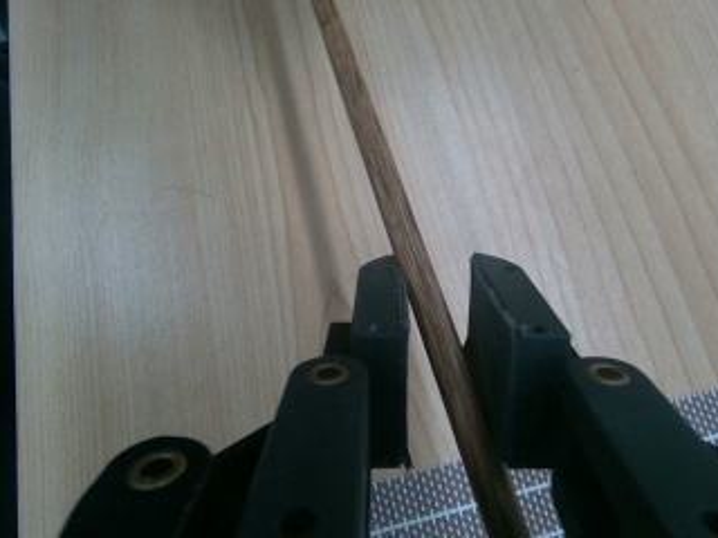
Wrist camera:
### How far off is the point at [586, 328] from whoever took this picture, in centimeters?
Looks like 14.9 centimeters.

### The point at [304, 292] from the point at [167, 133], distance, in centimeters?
That's roughly 7.7 centimeters.

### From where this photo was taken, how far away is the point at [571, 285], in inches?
About 6.0 inches from the camera.

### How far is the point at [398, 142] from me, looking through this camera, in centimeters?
Depth: 17.1 centimeters.

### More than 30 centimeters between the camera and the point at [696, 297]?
no

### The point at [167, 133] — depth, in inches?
Maybe 6.9 inches.

